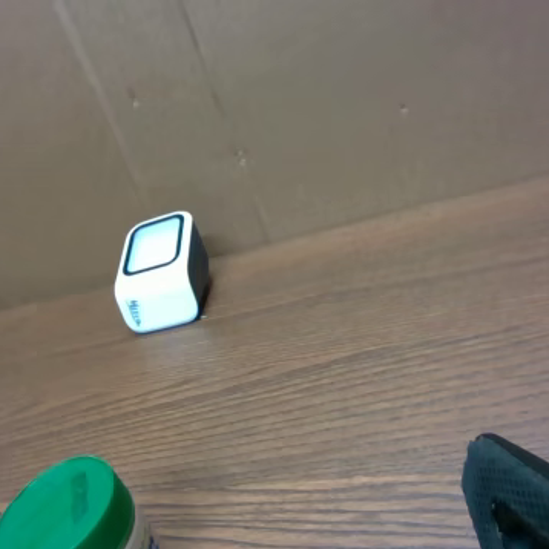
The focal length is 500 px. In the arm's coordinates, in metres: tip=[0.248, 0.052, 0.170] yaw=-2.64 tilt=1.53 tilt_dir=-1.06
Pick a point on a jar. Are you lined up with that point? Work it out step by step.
Jar: at (71, 514)
Going straight down, the gripper lands: below the picture
Gap right in the picture ~ -0.118 m
Gap up in the picture ~ 0.090 m
Picture right, in the arm's axes = (cos(yaw), sin(yaw)) = (cos(-2.64), sin(-2.64)) = (-0.877, -0.481)
Picture up, in the arm's axes = (-sin(yaw), cos(yaw)) = (0.481, -0.877)
Move = gap right * picture right + gap up * picture up = -0.118 * (-0.877, -0.481) + 0.090 * (0.481, -0.877) = (0.147, -0.022) m
Target = tip + move = (0.248, 0.052) + (0.147, -0.022) = (0.395, 0.030) m
Length of the move = sqrt(0.147**2 + (-0.022)**2) = 0.149 m
Lined up (within 0.02 m)? 0.149 >= 0.02, so no
